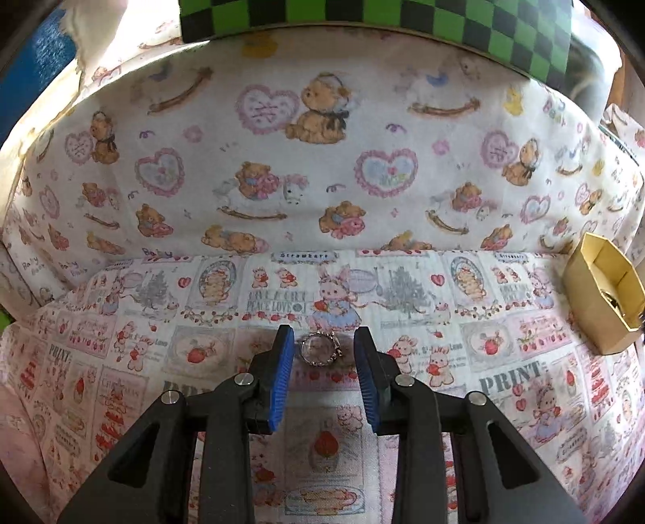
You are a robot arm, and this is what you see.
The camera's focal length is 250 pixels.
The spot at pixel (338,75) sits 83 mm from the camera.
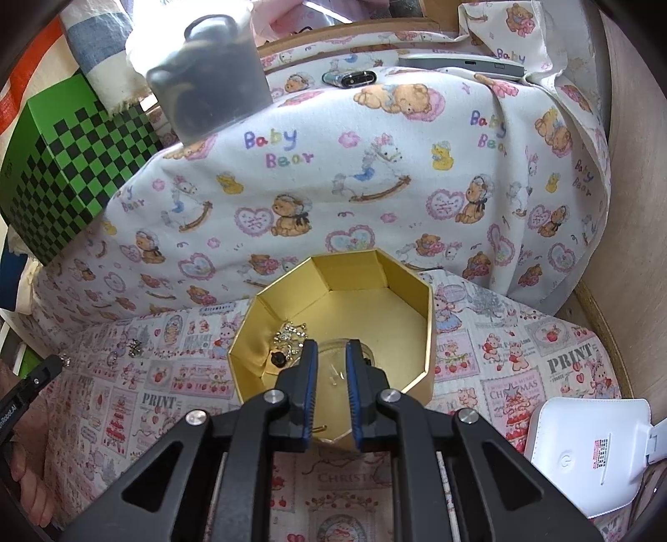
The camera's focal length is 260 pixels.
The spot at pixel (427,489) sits 40 mm from the camera.
